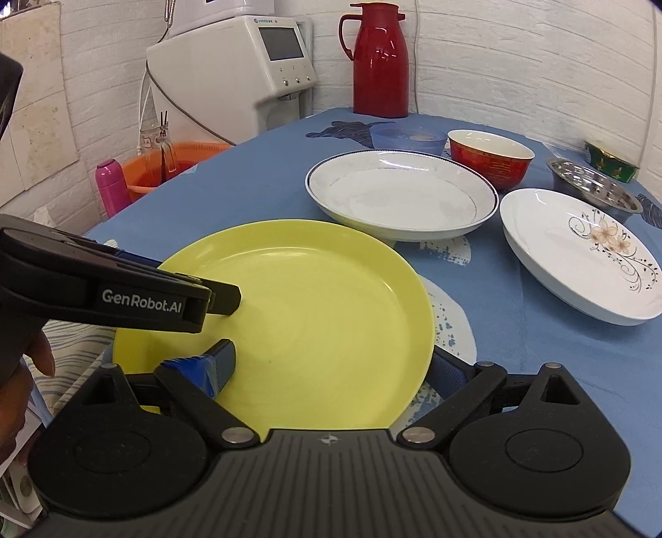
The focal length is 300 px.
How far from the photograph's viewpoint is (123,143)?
762mm

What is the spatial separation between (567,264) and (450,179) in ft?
0.48

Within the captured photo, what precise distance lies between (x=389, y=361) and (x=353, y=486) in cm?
9.5

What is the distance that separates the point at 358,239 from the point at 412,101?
2.297ft

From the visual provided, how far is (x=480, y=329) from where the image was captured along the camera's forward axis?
0.558ft

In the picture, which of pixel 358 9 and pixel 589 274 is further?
pixel 358 9

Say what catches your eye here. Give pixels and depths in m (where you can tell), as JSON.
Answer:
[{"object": "steel bowl", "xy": [596, 190]}, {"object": "pale blue bowl", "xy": [408, 138]}, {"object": "flower-patterned plate", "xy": [579, 252], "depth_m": 0.222}, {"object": "yellow plate", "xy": [314, 298], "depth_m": 0.168}, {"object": "red bowl", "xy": [490, 159], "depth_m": 0.277}]

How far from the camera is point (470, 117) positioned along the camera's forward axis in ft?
2.18

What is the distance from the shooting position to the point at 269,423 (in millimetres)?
116

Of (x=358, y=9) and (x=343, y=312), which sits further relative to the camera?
(x=358, y=9)

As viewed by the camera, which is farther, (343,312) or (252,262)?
(252,262)

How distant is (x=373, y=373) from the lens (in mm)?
132

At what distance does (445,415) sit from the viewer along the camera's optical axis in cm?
6.3

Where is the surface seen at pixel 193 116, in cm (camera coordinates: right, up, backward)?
(-38.0, 42.2, -71.8)

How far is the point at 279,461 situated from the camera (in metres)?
0.05

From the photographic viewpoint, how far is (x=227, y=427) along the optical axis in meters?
0.06

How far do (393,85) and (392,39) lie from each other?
4.56 inches

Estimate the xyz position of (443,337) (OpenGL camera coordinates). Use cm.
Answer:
(6.5, -3.9, -16.7)
